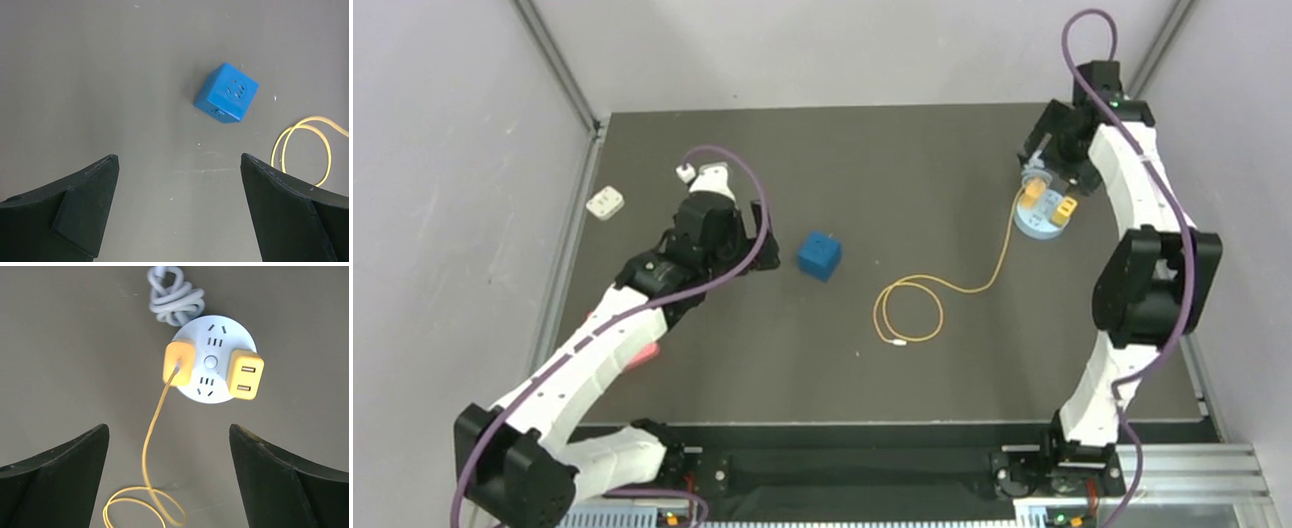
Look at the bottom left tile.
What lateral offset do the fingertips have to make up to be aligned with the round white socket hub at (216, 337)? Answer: 0.049 m right.
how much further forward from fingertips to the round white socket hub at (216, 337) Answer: About 0.119 m.
